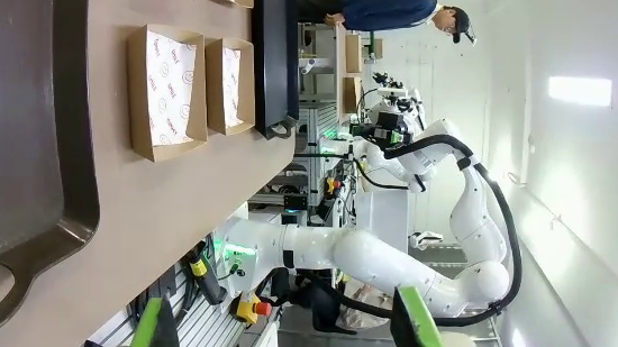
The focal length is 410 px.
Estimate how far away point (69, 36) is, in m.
0.288
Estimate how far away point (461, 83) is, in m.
4.467
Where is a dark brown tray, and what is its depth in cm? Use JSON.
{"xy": [21, 208], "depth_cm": 26.5}
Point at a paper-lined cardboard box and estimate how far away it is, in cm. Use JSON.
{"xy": [161, 80], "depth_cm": 47.2}
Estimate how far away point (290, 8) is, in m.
0.975
